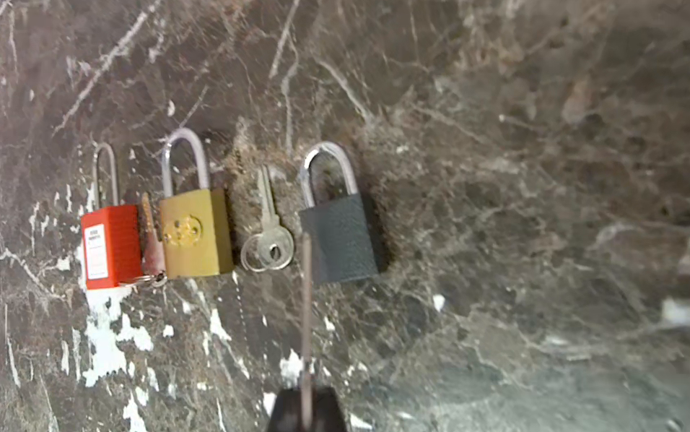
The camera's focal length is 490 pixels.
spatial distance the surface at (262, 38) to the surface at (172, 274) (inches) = 4.7
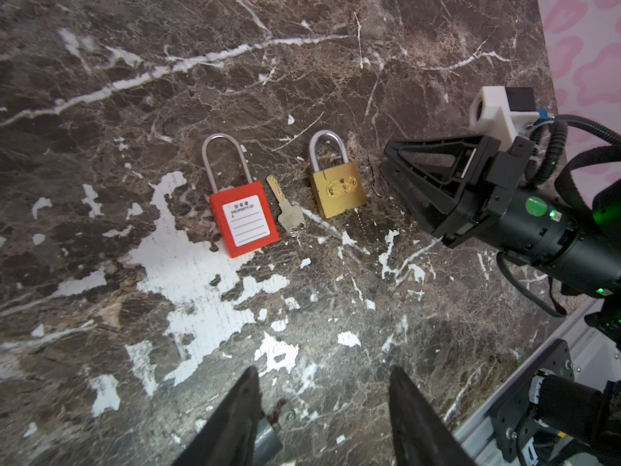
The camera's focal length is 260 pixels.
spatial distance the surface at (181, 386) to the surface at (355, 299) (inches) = 6.1
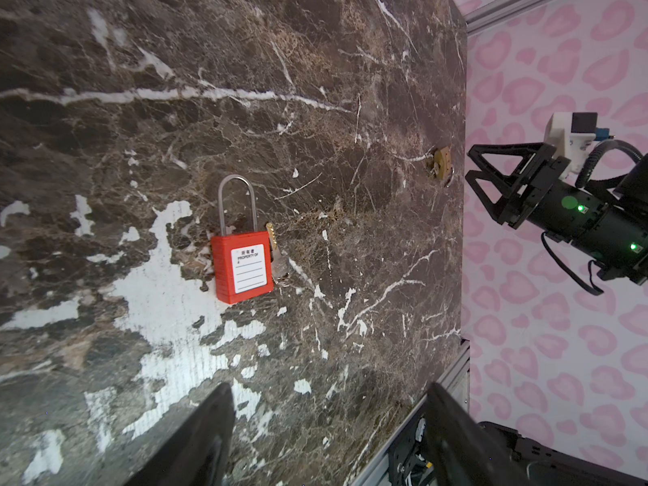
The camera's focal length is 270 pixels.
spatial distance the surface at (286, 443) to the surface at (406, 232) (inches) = 11.9
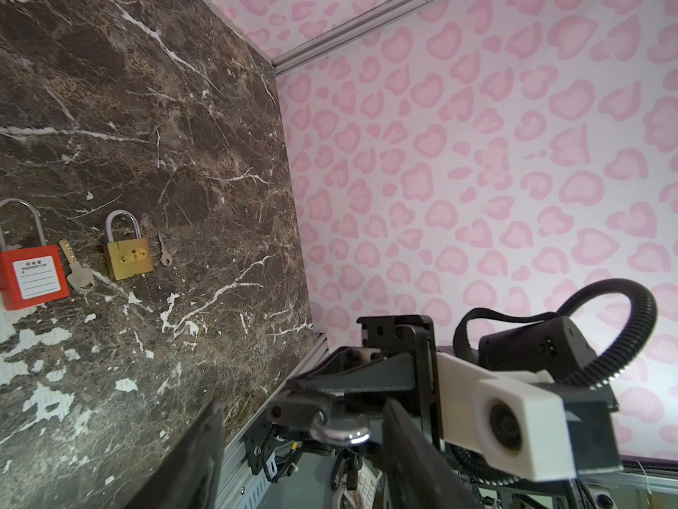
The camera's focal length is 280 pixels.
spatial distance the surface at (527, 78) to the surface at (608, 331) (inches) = 20.7
